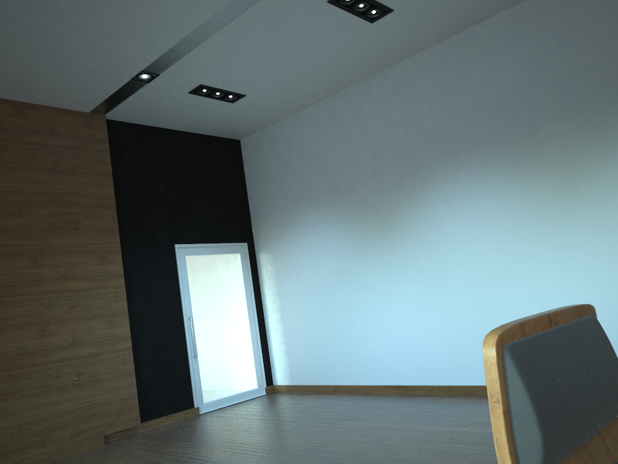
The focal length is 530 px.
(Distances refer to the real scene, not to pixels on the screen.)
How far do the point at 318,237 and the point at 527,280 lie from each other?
273 centimetres

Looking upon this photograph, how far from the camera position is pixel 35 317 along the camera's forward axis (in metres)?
5.40

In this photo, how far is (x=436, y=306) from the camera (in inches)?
229

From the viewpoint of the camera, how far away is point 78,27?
14.6 feet

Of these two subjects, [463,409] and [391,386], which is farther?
[391,386]

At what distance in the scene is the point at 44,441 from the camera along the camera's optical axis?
528cm

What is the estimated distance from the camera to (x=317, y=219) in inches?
274

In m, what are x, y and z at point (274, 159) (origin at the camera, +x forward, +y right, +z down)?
(7.47, -0.48, -1.36)

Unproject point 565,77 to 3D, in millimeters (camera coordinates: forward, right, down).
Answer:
(4832, 2315, -1622)

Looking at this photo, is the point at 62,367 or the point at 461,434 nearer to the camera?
the point at 461,434

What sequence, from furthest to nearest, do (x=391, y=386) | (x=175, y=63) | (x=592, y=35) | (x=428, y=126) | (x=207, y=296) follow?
(x=207, y=296)
(x=391, y=386)
(x=428, y=126)
(x=175, y=63)
(x=592, y=35)

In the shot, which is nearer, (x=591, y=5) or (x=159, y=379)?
(x=591, y=5)

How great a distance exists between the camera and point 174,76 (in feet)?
18.3

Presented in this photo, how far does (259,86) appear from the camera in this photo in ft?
20.1

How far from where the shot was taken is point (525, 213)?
16.8 ft

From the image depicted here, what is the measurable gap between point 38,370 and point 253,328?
2917 mm

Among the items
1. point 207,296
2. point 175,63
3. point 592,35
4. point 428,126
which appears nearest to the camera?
point 592,35

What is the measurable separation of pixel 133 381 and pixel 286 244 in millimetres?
2650

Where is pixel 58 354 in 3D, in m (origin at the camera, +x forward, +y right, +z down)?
(5.51, -2.58, 1.01)

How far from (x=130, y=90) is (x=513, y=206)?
418 cm

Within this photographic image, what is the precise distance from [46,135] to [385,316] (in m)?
4.28

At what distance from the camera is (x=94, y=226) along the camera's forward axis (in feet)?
19.7

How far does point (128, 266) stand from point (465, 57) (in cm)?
440
